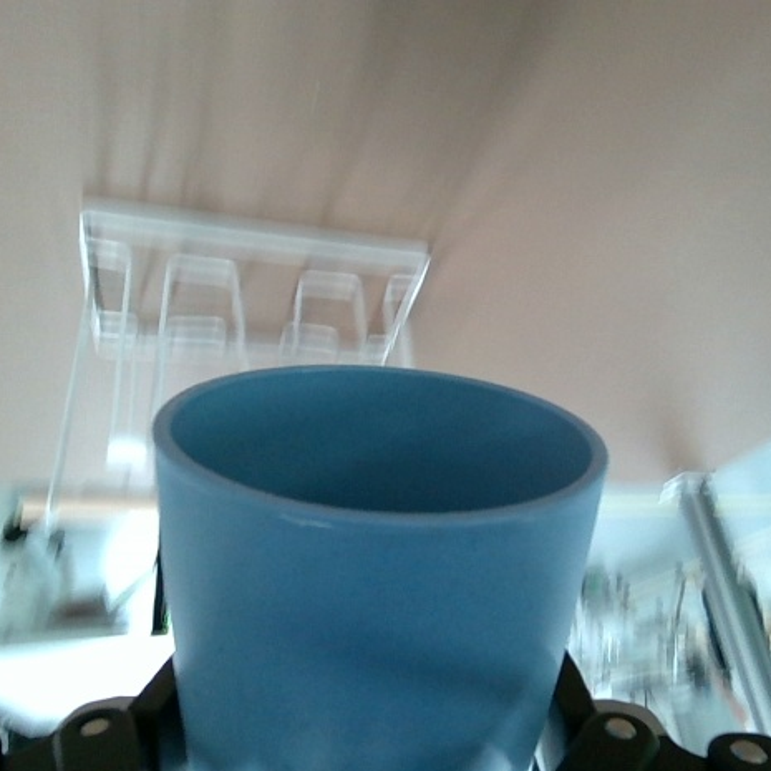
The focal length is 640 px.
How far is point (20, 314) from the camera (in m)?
0.459
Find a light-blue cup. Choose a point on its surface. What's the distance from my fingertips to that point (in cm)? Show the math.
Where the fingertips would meet: at (376, 648), depth ~ 16.4 cm
Light-blue cup: at (375, 529), depth ~ 8.2 cm
Ahead = object depth - fingertip depth = 8.2 - 16.4 = -8.2 cm
Right of the fingertips ~ 0.5 cm
Down from the fingertips ~ -4.6 cm
Total distance = sqrt(ahead**2 + right**2 + down**2) = sqrt((-8.2)**2 + 0.5**2 + (-4.6)**2) = 9.4 cm
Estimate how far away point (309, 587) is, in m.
0.086
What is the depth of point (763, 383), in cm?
71.4
